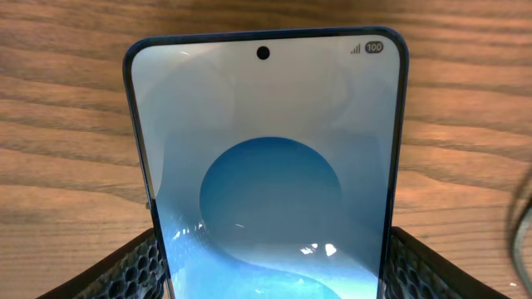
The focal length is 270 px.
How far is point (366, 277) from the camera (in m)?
0.089
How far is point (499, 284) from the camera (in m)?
0.153
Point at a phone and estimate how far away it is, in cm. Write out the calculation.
Pixel: (267, 107)
Opposite edges: (141, 166), (396, 162)
Apparent span = √((396 − 141)² + (166 − 162)²) = 255 px
Real span ≈ 7.4 cm
Depth = focal length × real span / apparent span = 270 × 7.4 / 255 = 7.8 cm
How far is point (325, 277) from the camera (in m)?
0.089
